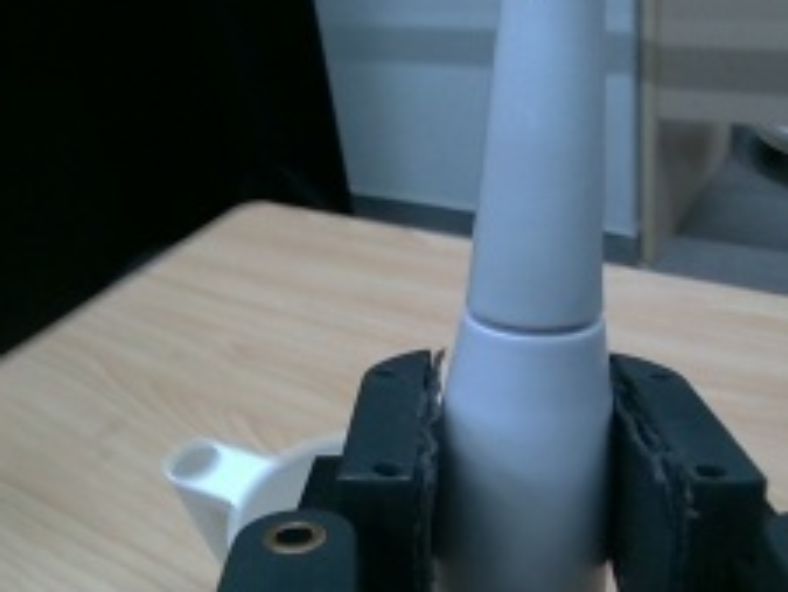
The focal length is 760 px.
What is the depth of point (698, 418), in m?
0.085
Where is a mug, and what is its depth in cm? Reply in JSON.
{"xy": [236, 485], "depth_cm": 27.7}
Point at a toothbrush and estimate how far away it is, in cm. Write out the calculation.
Position in the image: (520, 520)
Edges: (454, 364), (608, 372)
Size in pixels = sqrt((608 - 454)^2 + (372 - 364)^2) = 154 px
True size ≈ 1.8 cm
Distance from the camera = focal length * true size / size in pixels = 760 * 1.8 / 154 = 8.9 cm
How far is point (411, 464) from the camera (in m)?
0.075
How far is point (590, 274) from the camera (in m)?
0.085
